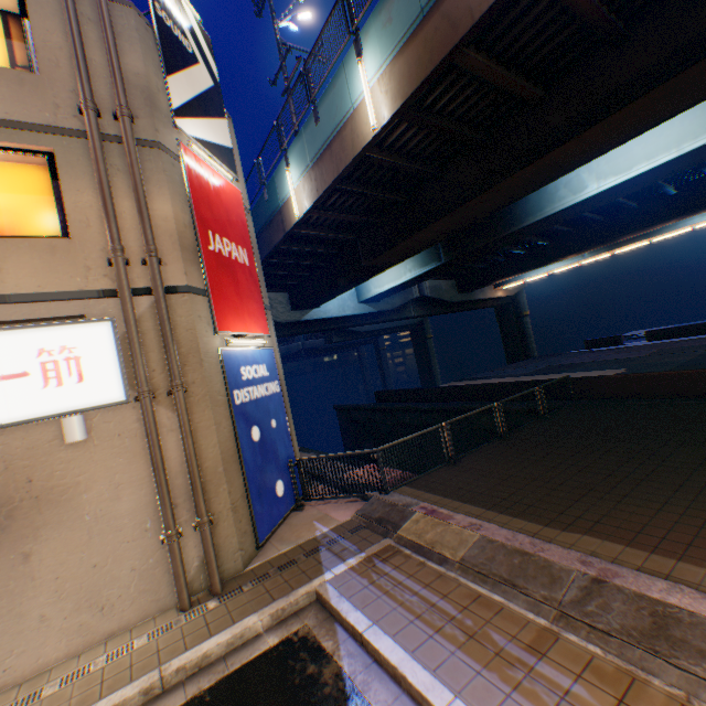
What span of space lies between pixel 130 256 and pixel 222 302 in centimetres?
199

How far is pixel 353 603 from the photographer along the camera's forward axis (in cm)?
540

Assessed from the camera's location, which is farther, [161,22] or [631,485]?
[161,22]

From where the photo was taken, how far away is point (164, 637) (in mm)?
5531

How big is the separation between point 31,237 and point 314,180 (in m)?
8.34

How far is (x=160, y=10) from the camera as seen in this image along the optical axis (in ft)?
26.7

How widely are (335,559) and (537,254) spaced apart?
26280mm

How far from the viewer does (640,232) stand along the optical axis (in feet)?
71.5

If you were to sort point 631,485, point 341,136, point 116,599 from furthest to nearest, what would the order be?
1. point 341,136
2. point 631,485
3. point 116,599

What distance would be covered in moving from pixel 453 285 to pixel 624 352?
14.0m

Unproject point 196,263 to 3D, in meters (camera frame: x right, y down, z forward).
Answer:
(-3.36, -1.93, 7.59)

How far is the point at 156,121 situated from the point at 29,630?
30.0 feet

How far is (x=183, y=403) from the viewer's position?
649cm

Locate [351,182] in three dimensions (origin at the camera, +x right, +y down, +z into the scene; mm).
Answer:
(-56, -5745, 11898)

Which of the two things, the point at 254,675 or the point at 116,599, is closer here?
the point at 254,675

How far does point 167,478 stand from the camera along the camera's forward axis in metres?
6.23

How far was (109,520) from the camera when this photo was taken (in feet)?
19.7

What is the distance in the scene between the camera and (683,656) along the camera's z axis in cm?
351

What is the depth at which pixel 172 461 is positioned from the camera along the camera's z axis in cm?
660

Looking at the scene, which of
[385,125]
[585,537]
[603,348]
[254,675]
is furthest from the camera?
[603,348]

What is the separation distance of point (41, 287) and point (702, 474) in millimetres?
12366

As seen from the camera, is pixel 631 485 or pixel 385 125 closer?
pixel 631 485

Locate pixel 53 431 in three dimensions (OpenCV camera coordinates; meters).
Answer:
(-4.89, 1.29, 5.77)
